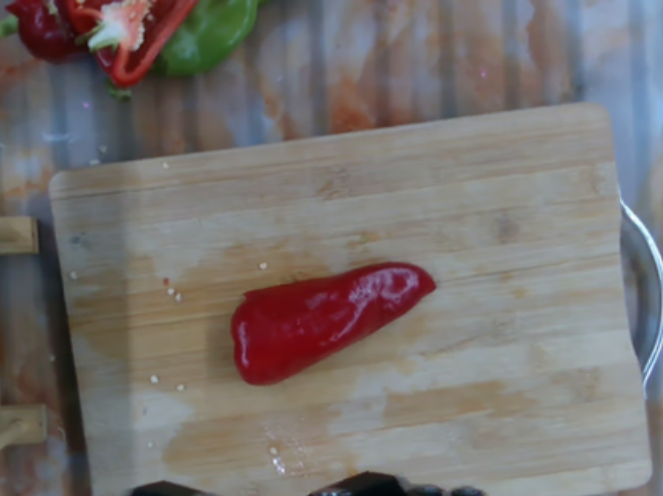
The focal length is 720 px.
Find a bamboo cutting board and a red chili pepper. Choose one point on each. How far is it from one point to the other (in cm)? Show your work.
Bamboo cutting board: at (484, 396), depth ≈ 43.6 cm
Red chili pepper: at (301, 320), depth ≈ 41.2 cm
Offset in the image plane ≈ 12.1 cm
Depth offset = 43.6 − 41.2 = 2.4 cm
Distance = √(offset in the image plane² + depth offset²) = √(12.1² + 2.4²) = 12.3 cm
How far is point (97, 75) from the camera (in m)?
0.444
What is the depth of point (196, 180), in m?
0.430
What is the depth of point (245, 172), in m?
0.430
